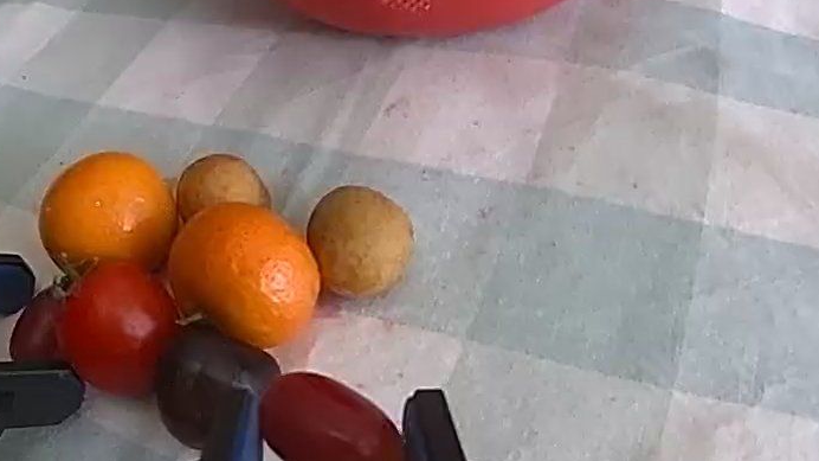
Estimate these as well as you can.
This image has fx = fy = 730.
**To push the red tomato at (118, 322) toward the tangerine at (243, 268), should I put my hand on the left or right side of the red tomato at (118, 322), as seen from the camera?**
left

**Imagine showing someone this image flipped left-to-right; which object would they see farther left, the red tomato at (118, 322) or the tangerine at (243, 268)?**
the tangerine

